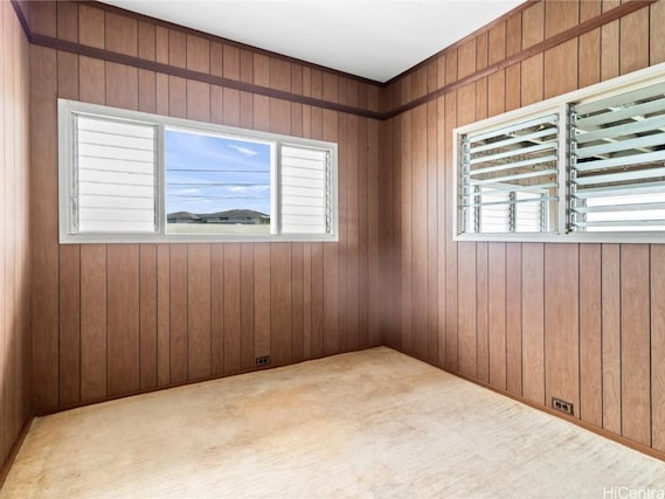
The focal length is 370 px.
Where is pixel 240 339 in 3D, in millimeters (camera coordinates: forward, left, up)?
(3117, 791, -769)

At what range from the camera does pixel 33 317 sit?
2.36m

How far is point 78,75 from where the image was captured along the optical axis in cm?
247

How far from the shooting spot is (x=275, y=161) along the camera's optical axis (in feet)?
10.8

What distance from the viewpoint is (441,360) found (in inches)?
129

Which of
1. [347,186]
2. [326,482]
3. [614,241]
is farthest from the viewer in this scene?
[347,186]

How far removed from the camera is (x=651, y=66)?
1.98 metres

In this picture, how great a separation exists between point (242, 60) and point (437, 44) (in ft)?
5.41

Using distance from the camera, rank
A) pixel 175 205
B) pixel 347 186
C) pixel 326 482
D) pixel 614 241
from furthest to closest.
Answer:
1. pixel 347 186
2. pixel 175 205
3. pixel 614 241
4. pixel 326 482

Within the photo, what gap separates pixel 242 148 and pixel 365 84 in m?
1.51

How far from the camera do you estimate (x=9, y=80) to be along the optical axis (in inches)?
74.6

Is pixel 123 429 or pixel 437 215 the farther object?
pixel 437 215

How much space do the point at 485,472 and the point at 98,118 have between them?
3231mm

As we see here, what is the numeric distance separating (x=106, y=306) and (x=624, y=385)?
3.31 meters

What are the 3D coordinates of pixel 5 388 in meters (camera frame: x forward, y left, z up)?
(1.83, 1.66, -0.71)

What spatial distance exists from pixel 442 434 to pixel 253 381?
1514 millimetres

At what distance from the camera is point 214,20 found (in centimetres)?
273

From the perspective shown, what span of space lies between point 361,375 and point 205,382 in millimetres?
1278

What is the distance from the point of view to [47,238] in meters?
2.39

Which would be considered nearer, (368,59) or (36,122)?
(36,122)

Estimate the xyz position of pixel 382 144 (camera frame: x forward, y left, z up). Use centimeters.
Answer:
(389, -53, 111)

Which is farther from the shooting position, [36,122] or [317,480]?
[36,122]

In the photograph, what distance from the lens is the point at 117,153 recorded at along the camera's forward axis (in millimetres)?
2635
